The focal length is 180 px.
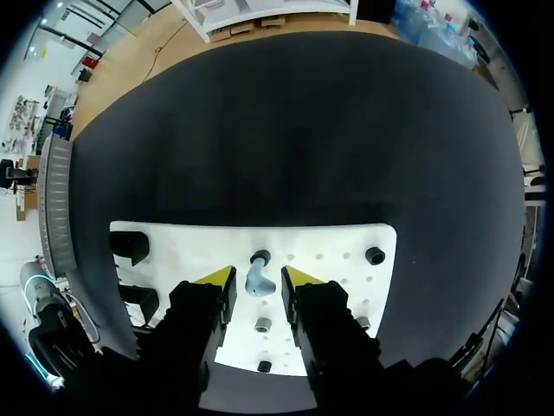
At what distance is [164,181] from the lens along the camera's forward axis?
15.2cm

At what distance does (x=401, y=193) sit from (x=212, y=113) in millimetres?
165

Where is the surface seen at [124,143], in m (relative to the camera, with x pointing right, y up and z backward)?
(-0.178, 0.074, -0.171)

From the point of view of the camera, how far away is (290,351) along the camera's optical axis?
121 millimetres

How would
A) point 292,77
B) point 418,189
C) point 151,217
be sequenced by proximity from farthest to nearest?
point 151,217 → point 292,77 → point 418,189

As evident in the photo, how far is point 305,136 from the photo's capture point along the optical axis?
4.87 inches

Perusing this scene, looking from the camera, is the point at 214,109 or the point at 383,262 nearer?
the point at 383,262

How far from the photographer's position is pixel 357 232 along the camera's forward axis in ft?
0.36

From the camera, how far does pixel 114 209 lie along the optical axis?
0.17 m

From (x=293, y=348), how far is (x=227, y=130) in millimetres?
195

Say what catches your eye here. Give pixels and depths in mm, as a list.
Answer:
- black peg (258, 254): 117 mm
- pale earbud (258, 282): 94 mm

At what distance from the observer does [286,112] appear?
0.13 meters

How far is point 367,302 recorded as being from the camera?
108mm

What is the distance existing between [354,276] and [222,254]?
0.325 feet

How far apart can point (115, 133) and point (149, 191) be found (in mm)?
127

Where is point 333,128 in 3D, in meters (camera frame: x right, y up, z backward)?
(0.049, 0.053, -0.119)

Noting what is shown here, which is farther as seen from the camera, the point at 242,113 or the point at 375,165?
the point at 242,113

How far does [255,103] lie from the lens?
132mm
